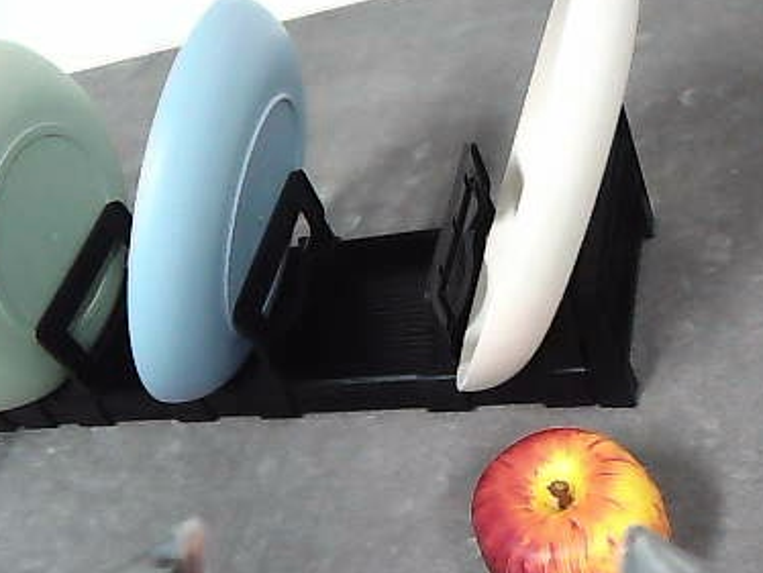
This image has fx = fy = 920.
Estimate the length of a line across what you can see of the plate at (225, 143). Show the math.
True size ≈ 18.1 cm
Edges: (156, 397), (264, 9)
Apparent size = sqrt((264 - 156)^2 + (397 - 9)^2) = 403 px
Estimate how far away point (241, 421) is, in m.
0.502
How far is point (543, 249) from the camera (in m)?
0.309
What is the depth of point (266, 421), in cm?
49.6
